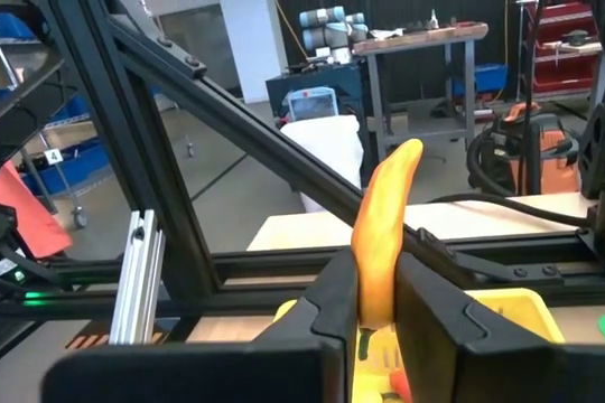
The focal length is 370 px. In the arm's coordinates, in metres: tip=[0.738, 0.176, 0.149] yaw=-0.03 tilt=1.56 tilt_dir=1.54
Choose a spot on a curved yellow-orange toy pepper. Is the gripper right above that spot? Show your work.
Curved yellow-orange toy pepper: at (382, 228)
Going straight down, the gripper lands at: (379, 265)
Gap right in the picture ≈ 0.003 m
Gap up in the picture ≈ -0.004 m
Picture right, in the arm's axes = (cos(yaw), sin(yaw)) = (cos(-0.03), sin(-0.03)) = (1.000, -0.030)
Picture up, in the arm's axes = (-sin(yaw), cos(yaw)) = (0.030, 1.000)
Move = gap right × picture right + gap up × picture up = 0.003 × (1.000, -0.030) + (-0.004) × (0.030, 1.000) = (0.003, -0.004) m
New position = tip + move = (0.738, 0.176) + (0.003, -0.004) = (0.741, 0.172) m
Distance to move = √(0.003² + (-0.004)²) = 0.005 m
Lined up (within 0.02 m)? 0.005 < 0.02, so yes
